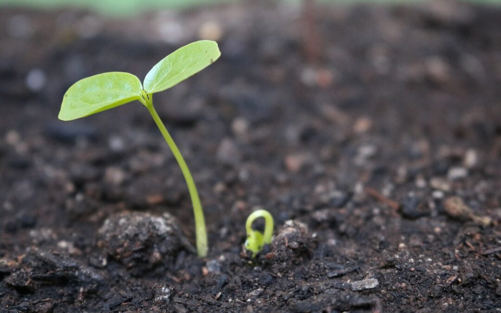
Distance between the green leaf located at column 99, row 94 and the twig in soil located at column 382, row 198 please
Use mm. Around 106 millimeters, point to point.
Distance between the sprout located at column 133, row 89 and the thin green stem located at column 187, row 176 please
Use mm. Around 33 millimeters, point to point.
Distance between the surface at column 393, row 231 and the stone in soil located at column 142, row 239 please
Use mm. Around 80 millimeters, point to point.
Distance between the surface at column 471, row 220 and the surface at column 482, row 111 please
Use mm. Around 84 millimeters, point to point.
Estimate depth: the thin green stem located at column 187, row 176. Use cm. The camera is 21.6 centimeters from the thin green stem located at column 187, row 176.
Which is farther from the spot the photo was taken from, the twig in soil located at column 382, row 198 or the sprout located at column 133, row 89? The twig in soil is deeper.
